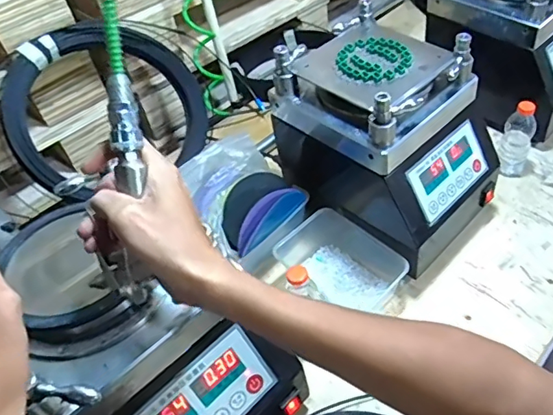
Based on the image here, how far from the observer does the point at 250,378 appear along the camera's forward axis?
21.33 inches

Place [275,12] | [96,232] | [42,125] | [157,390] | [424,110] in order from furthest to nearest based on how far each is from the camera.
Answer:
[275,12] → [42,125] → [424,110] → [157,390] → [96,232]

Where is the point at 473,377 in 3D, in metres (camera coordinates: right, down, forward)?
(0.144, 0.123, 0.352)

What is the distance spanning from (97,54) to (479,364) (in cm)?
85.9

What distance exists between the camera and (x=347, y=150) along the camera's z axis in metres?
0.66

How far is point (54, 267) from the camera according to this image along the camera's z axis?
51.1 cm

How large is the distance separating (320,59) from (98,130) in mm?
547

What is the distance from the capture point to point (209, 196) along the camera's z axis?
76.2 centimetres

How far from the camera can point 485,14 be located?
0.80 metres

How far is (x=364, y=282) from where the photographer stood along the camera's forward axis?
74.5cm

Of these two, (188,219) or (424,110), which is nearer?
(188,219)

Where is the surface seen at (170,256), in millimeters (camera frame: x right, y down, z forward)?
(-72, 34, 377)

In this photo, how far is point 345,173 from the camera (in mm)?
774

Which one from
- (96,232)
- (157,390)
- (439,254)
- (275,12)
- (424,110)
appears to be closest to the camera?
(96,232)

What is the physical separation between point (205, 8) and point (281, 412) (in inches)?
28.37

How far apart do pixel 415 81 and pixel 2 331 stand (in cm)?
52.2

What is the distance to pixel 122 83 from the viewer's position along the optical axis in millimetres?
397

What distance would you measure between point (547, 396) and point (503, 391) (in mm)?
30

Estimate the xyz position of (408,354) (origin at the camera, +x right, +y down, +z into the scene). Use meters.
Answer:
(0.099, 0.109, 0.366)

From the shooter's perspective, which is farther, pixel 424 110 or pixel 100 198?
pixel 424 110

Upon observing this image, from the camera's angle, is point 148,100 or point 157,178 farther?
point 148,100

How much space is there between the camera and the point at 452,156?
2.235ft

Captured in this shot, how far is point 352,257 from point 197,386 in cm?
33.0
